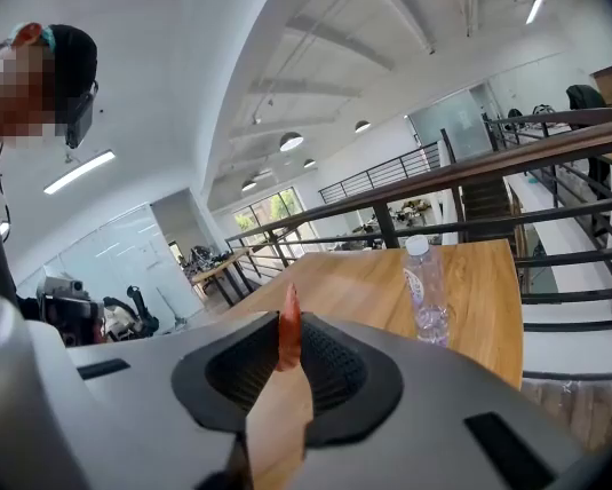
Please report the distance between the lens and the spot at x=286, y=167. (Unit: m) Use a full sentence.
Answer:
The spot at x=286, y=167 has a depth from the camera of 6.46 meters.
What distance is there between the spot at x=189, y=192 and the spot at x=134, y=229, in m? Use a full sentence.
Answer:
The spot at x=189, y=192 and the spot at x=134, y=229 are 1.26 meters apart.
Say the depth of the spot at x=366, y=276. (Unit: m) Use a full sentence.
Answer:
The z-distance from the camera to the spot at x=366, y=276 is 0.59 meters.
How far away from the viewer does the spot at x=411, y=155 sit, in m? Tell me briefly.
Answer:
The depth of the spot at x=411, y=155 is 4.67 meters.
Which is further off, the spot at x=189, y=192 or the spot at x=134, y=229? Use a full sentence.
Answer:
Between the spot at x=189, y=192 and the spot at x=134, y=229, the one lying at greater depth is the spot at x=189, y=192.
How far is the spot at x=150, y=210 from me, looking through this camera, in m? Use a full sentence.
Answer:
Looking through the camera, the spot at x=150, y=210 is about 2.41 meters away.
